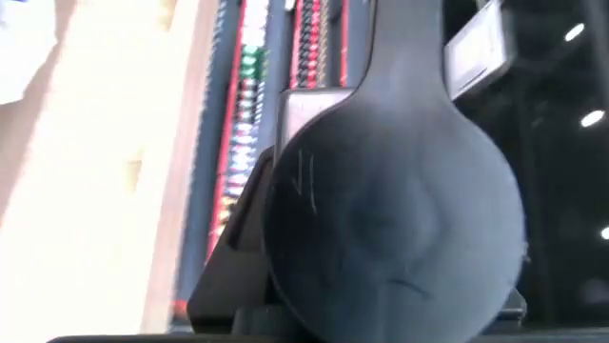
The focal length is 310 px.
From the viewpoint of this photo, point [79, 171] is 53.4 cm away.
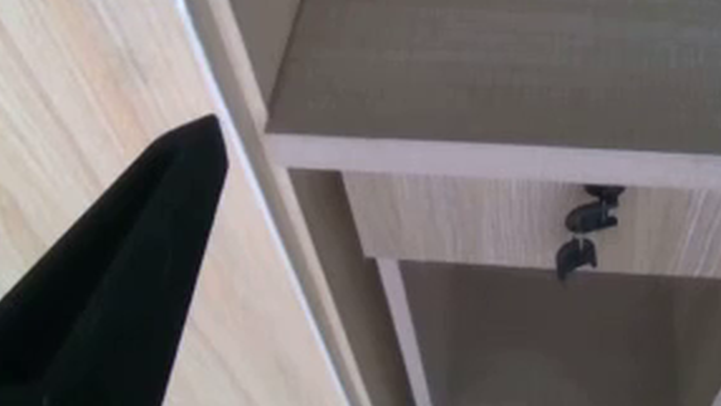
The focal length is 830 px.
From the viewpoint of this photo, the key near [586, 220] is 44.5 cm away.
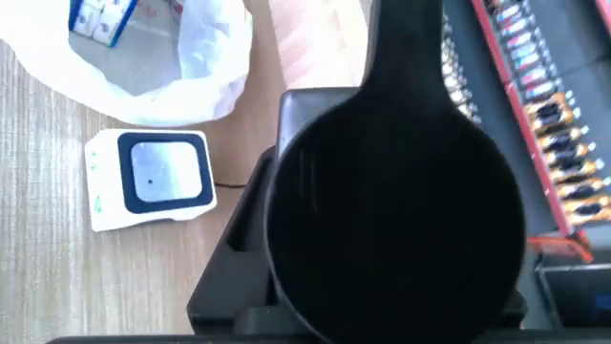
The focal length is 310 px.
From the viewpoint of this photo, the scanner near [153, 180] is 32.7 cm away.
